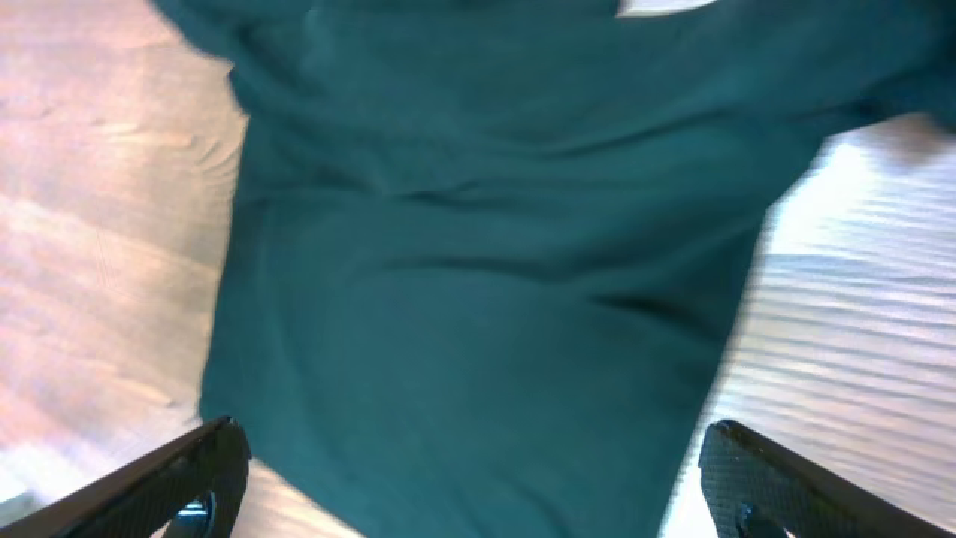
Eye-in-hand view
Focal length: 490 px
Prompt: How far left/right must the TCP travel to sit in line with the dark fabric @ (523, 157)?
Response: 31 millimetres right

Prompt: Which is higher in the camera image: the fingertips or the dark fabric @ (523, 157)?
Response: the dark fabric @ (523, 157)

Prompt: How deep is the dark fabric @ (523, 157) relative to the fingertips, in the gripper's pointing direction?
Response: 245 millimetres

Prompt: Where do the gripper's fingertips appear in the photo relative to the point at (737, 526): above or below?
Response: above

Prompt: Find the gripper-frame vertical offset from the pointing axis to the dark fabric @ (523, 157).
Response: 5 millimetres up

